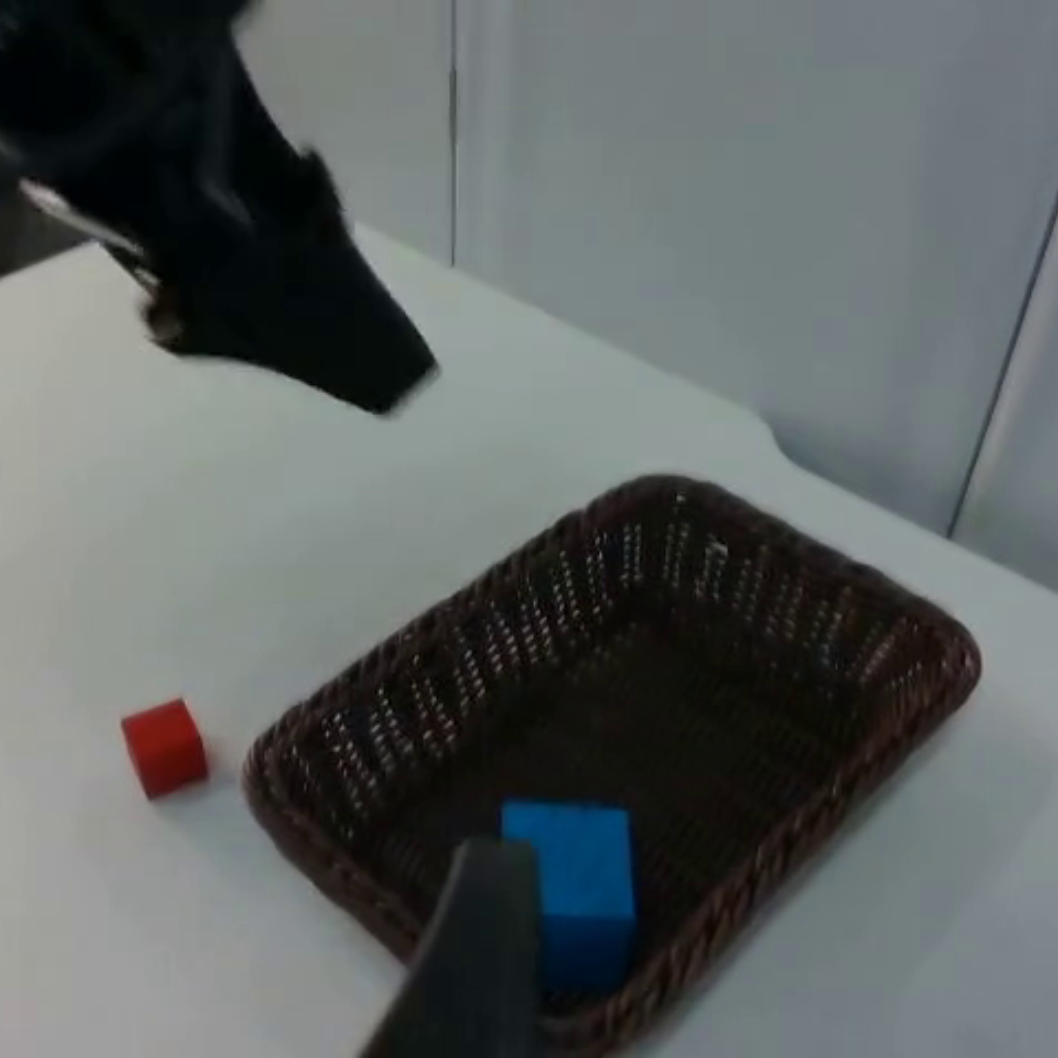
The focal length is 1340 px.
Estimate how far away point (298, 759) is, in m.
0.555
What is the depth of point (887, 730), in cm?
56.4
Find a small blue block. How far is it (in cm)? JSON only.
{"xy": [580, 843], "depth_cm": 51.6}
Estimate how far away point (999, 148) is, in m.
0.659
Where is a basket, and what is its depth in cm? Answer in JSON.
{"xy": [673, 660], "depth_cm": 67.2}
